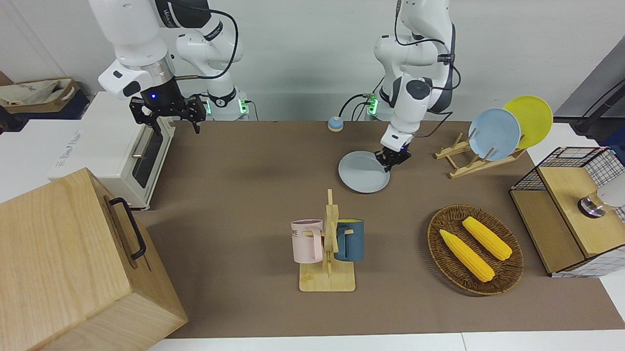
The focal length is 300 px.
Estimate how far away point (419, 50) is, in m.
1.135
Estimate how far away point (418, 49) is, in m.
1.133
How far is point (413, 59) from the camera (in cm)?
116.4
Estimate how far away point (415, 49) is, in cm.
113.8
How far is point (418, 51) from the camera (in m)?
1.140
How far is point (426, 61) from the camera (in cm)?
116.4
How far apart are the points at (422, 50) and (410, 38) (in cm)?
6.5
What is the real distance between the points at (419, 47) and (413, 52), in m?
0.028
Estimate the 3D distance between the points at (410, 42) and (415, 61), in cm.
7.3
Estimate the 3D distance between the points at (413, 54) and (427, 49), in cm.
5.2
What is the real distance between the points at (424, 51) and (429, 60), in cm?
4.6
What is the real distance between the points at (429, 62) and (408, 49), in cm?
9.9
